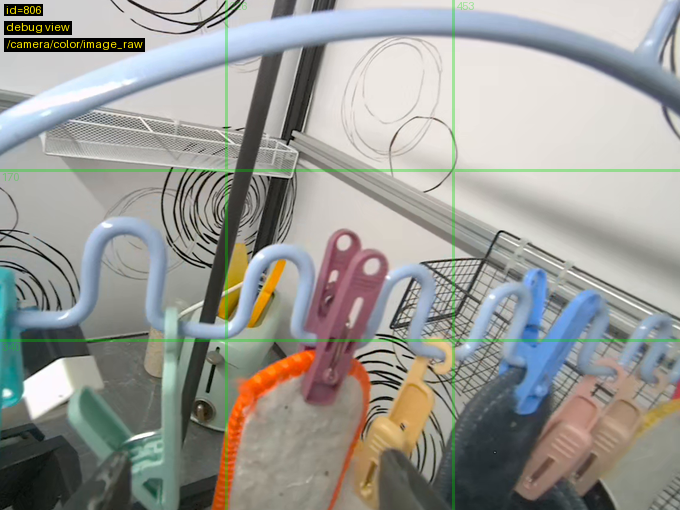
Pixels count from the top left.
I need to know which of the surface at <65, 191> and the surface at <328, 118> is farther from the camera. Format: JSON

{"result": "surface at <328, 118>"}

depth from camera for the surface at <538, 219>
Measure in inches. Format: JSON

{"result_in": 22.4}

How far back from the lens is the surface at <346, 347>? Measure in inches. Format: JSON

{"result_in": 5.7}

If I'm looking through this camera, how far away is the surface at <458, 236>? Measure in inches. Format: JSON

{"result_in": 23.7}

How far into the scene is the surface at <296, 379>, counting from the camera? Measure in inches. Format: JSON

{"result_in": 5.7}

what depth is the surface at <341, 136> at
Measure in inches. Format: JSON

{"result_in": 31.2}

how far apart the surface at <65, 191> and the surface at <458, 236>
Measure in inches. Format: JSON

{"result_in": 24.7}

